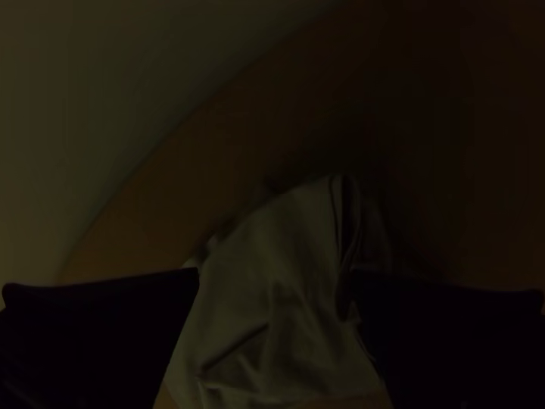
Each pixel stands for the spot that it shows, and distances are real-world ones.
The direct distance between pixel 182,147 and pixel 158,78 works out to 5 inches.
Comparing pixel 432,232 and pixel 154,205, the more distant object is pixel 154,205.
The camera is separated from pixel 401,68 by 11 inches.
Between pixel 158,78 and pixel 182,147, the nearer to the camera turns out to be pixel 158,78.
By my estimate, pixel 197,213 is 13 inches from the camera.
